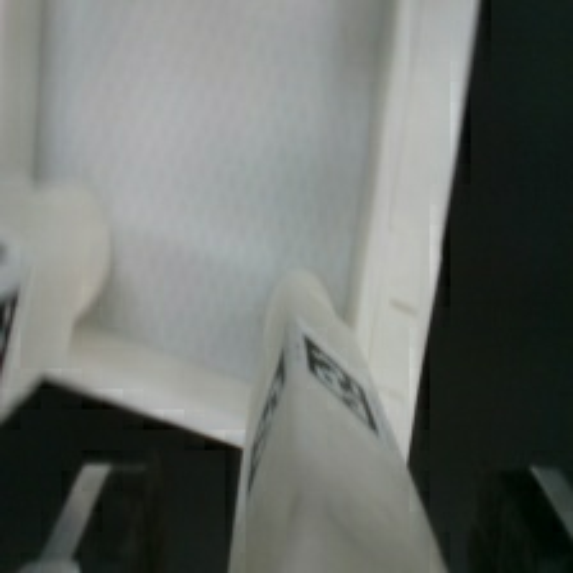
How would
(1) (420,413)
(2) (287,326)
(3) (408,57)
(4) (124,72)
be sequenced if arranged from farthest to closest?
(1) (420,413), (4) (124,72), (3) (408,57), (2) (287,326)

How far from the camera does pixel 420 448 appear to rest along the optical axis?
0.646ft

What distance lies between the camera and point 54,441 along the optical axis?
192 mm

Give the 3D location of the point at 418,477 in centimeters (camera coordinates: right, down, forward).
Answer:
(6.2, 5.4, 19.8)

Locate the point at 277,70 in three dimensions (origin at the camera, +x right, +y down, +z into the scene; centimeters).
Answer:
(-0.6, -5.2, 17.6)

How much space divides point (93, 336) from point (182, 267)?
0.042 m

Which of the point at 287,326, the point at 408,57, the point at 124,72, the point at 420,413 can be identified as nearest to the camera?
the point at 287,326

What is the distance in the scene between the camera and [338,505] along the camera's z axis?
0.069 meters

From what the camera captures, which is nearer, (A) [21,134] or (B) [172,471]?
(A) [21,134]

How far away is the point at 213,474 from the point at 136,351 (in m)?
0.049

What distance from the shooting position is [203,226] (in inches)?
7.18

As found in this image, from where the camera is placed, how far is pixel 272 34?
0.174m

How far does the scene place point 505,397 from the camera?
196 millimetres

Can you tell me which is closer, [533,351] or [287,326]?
[287,326]

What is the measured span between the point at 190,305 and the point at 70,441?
0.227ft

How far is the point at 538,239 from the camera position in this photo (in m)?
0.188

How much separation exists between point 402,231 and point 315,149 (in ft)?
0.147

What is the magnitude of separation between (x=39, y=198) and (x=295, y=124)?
102 millimetres

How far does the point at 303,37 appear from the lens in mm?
175

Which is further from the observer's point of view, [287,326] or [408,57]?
[408,57]

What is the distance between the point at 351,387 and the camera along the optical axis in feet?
0.383

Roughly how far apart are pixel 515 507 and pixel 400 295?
0.288 feet

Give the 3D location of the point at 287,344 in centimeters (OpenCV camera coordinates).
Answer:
(-0.1, 1.0, 11.0)
